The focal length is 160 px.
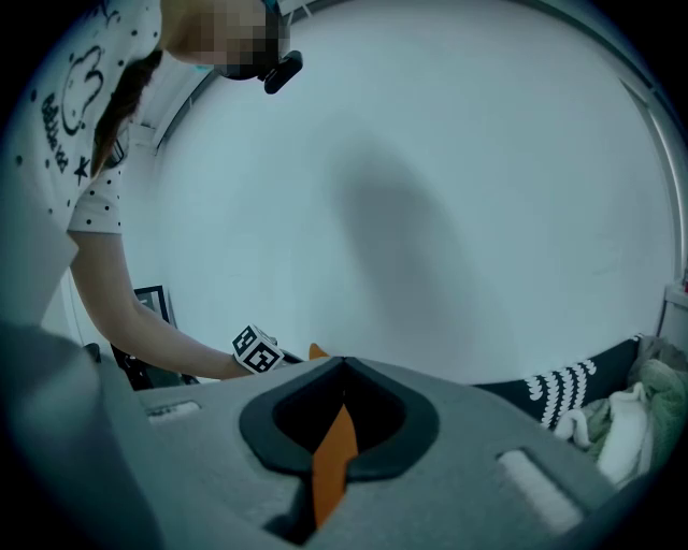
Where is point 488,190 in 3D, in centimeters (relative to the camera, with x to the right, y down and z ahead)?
(33.1, -19.9, 27.9)

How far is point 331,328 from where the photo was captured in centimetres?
45.1

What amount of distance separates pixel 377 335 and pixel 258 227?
50.8 centimetres

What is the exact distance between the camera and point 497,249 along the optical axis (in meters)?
0.29

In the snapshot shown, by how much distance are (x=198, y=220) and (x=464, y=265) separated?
1.11m

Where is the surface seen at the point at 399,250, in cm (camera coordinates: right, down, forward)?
(12.5, -5.9, 37.0)

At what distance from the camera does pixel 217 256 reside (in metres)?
0.60

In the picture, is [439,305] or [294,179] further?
[294,179]

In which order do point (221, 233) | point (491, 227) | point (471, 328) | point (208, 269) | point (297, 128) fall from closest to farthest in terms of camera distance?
1. point (491, 227)
2. point (471, 328)
3. point (297, 128)
4. point (221, 233)
5. point (208, 269)

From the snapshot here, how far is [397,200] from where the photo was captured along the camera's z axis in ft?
1.17

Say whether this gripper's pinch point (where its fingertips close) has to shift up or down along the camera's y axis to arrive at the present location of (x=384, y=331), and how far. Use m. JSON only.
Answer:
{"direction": "down", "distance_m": 0.090}

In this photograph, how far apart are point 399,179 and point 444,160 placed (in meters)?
0.12

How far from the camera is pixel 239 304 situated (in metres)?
0.58

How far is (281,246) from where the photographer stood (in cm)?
47.7

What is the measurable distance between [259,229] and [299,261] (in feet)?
0.65

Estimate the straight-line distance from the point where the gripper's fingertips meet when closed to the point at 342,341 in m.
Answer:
0.36

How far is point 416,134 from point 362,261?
35.9 cm

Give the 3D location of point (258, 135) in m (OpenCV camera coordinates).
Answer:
(-0.339, -0.545, 0.469)

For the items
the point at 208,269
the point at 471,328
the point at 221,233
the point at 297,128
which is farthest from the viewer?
the point at 208,269

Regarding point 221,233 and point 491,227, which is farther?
point 221,233

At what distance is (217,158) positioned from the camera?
56.1 centimetres

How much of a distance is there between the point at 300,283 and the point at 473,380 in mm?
567

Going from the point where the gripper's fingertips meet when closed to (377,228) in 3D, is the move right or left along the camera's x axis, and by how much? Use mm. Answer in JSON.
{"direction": "right", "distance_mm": 84}

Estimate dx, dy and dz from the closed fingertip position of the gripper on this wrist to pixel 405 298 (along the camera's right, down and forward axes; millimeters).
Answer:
(151, 0, 270)

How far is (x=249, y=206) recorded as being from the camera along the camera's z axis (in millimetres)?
507

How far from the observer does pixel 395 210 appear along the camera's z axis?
0.36m
